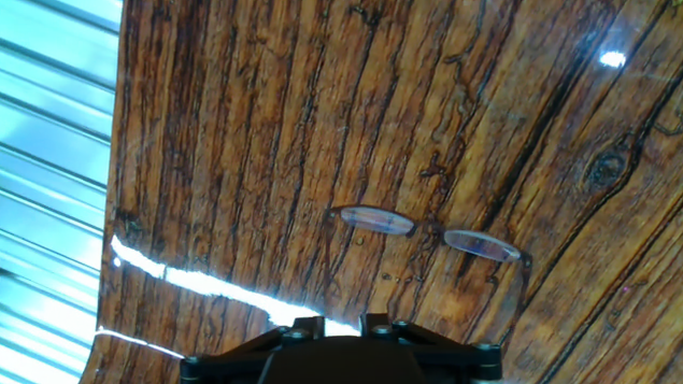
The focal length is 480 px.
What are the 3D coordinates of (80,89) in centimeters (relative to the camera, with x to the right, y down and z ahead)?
(-18.4, -7.2, 34.5)

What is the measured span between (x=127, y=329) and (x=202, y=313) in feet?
0.25

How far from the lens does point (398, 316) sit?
362 millimetres

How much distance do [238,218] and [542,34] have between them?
0.23m

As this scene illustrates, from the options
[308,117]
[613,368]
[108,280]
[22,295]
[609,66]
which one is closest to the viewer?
[609,66]

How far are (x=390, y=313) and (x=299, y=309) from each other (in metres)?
0.07

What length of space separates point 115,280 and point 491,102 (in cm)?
32.3

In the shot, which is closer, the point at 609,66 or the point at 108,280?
the point at 609,66

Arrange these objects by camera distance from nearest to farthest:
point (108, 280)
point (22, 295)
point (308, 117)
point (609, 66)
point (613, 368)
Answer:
1. point (609, 66)
2. point (308, 117)
3. point (613, 368)
4. point (108, 280)
5. point (22, 295)

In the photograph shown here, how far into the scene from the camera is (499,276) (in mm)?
334

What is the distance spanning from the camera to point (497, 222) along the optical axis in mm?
319

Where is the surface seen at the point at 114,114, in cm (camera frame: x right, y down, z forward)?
(-16.0, -5.5, 34.6)

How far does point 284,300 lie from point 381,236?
97 mm

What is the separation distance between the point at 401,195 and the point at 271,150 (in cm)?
9.4

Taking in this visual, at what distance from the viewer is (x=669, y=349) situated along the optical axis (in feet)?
1.08

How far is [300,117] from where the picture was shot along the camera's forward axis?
1.046ft

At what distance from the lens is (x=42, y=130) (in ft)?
1.20

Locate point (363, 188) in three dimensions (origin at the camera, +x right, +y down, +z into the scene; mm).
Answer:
(15, -2, 329)

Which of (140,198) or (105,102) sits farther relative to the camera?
(140,198)

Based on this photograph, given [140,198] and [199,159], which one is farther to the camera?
[140,198]

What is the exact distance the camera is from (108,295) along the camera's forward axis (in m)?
0.41

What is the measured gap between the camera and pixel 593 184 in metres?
0.30

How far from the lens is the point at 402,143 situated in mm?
312
